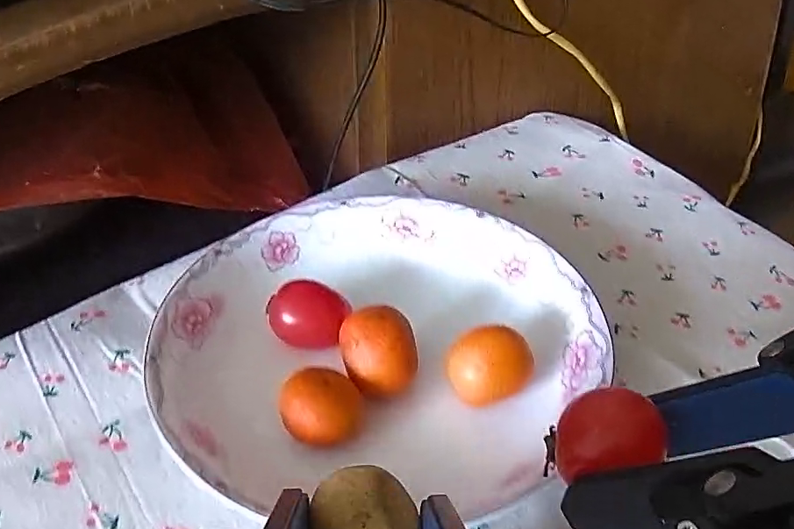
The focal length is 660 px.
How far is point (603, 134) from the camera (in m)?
0.401
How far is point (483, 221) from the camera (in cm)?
30.3
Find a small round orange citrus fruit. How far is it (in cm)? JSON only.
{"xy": [318, 403], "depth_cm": 23.4}
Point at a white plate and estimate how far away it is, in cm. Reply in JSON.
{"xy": [455, 268], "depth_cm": 31.0}
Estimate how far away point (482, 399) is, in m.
0.249
